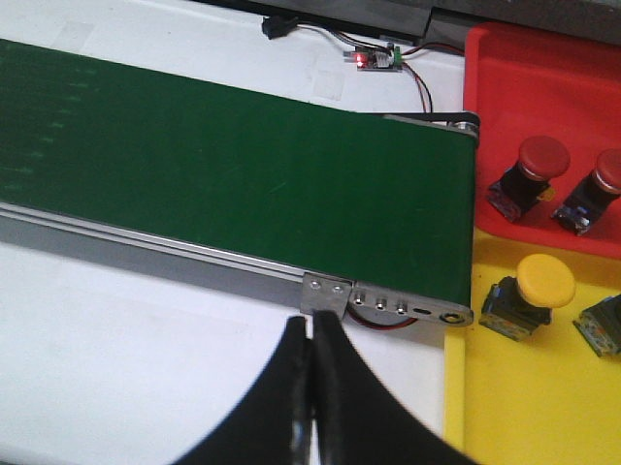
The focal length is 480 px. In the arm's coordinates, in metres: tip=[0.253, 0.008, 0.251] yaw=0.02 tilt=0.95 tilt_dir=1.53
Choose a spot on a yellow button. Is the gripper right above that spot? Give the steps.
Yellow button: at (546, 283)
Where the gripper would land: below the image
Error right in the image ≈ 0.162 m
Error up in the image ≈ 0.098 m
Image right, in the arm's axes = (cos(yaw), sin(yaw)) = (cos(0.02), sin(0.02)) = (1.000, 0.020)
Image up, in the arm's axes = (-sin(yaw), cos(yaw)) = (-0.020, 1.000)
Move = error right * image right + error up * image up = 0.162 * (1.000, 0.020) + 0.098 * (-0.020, 1.000) = (0.160, 0.101) m
Target = tip + move = (0.253, 0.008) + (0.160, 0.101) = (0.413, 0.109) m
Length of the move = sqrt(0.160^2 + 0.101^2) = 0.189 m
Lined up (within 0.02 m)? 0.189 >= 0.02, so no
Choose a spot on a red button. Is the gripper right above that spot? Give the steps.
Red button: at (544, 157)
Where the gripper would land: below the image
Error right in the image ≈ 0.187 m
Error up in the image ≈ 0.198 m
Image right, in the arm's axes = (cos(yaw), sin(yaw)) = (cos(0.02), sin(0.02)) = (1.000, 0.020)
Image up, in the arm's axes = (-sin(yaw), cos(yaw)) = (-0.020, 1.000)
Move = error right * image right + error up * image up = 0.187 * (1.000, 0.020) + 0.198 * (-0.020, 1.000) = (0.183, 0.202) m
Target = tip + move = (0.253, 0.008) + (0.183, 0.202) = (0.436, 0.210) m
Length of the move = sqrt(0.183^2 + 0.202^2) = 0.273 m
Lined up (within 0.02 m)? 0.273 >= 0.02, so no
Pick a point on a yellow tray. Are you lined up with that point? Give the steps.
Yellow tray: at (536, 401)
Where the gripper would land: below the image
Error right in the image ≈ 0.175 m
Error up in the image ≈ 0.043 m
Image right, in the arm's axes = (cos(yaw), sin(yaw)) = (cos(0.02), sin(0.02)) = (1.000, 0.020)
Image up, in the arm's axes = (-sin(yaw), cos(yaw)) = (-0.020, 1.000)
Move = error right * image right + error up * image up = 0.175 * (1.000, 0.020) + 0.043 * (-0.020, 1.000) = (0.174, 0.046) m
Target = tip + move = (0.253, 0.008) + (0.174, 0.046) = (0.427, 0.054) m
Length of the move = sqrt(0.174^2 + 0.046^2) = 0.180 m
Lined up (within 0.02 m)? 0.180 >= 0.02, so no
